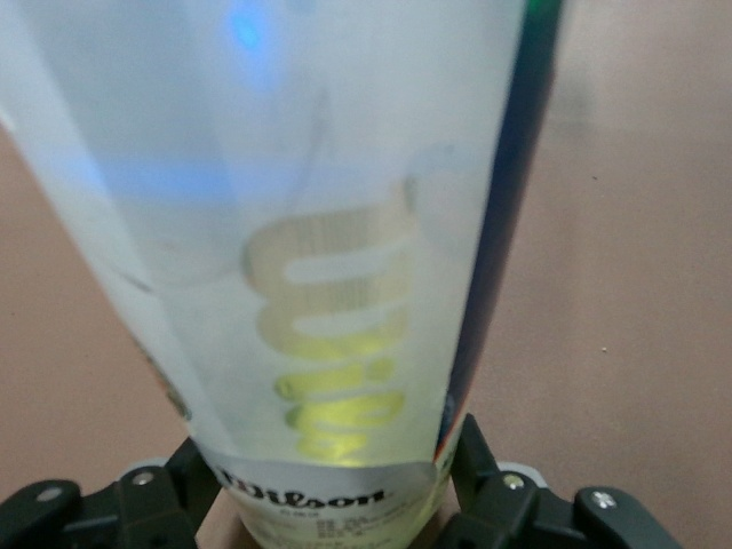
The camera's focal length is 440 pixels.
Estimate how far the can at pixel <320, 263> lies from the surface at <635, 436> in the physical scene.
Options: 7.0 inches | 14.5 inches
7.0 inches
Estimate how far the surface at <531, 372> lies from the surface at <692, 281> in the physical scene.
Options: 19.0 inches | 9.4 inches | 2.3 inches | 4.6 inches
4.6 inches
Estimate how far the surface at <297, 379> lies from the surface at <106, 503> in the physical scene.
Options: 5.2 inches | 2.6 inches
2.6 inches
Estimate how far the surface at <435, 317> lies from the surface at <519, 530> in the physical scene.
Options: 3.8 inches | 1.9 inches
1.9 inches
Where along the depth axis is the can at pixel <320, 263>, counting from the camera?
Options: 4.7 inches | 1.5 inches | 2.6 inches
2.6 inches
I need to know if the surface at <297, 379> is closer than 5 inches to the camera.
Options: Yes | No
Yes
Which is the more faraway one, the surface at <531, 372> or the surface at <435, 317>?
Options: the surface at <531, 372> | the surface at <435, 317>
the surface at <531, 372>
